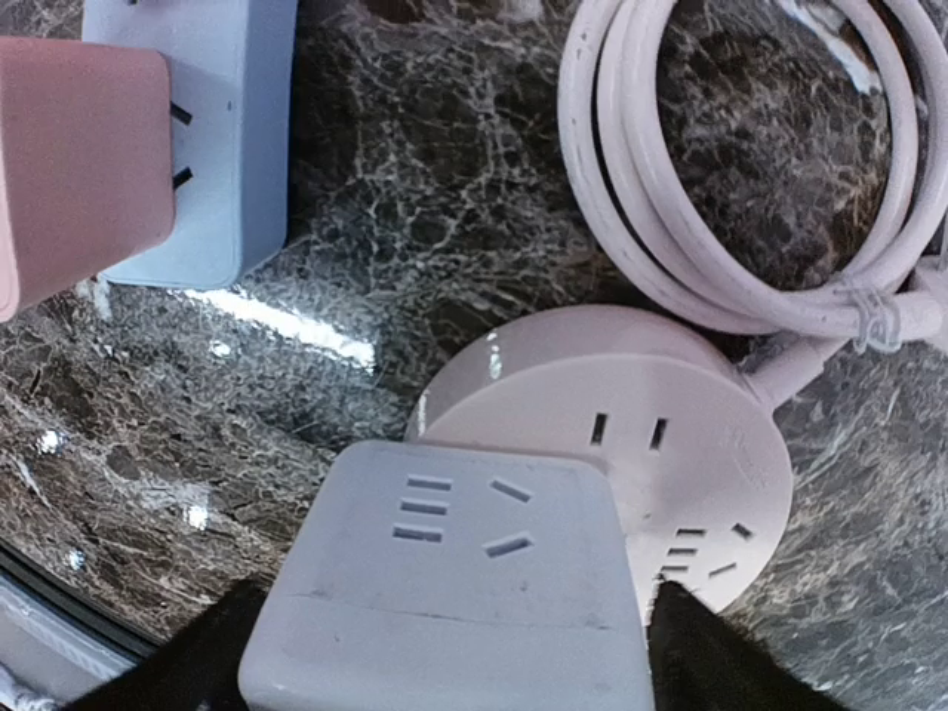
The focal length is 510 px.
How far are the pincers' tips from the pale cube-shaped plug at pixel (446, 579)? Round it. The gap is 3 cm.
